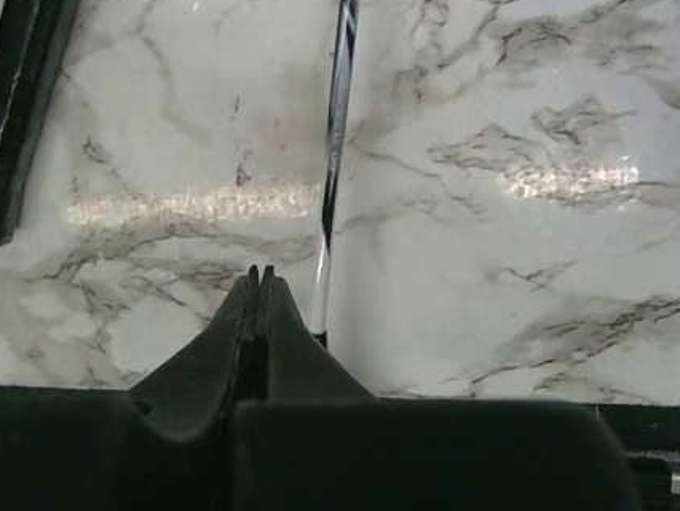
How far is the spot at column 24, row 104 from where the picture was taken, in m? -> 0.247m.
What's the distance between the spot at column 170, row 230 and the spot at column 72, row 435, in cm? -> 25.7cm.
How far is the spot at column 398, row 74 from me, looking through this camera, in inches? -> 9.6in.
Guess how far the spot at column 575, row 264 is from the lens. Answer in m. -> 0.264m.
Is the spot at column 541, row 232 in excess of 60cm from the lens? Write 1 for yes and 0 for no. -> 0
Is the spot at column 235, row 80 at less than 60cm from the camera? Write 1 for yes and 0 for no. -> 1
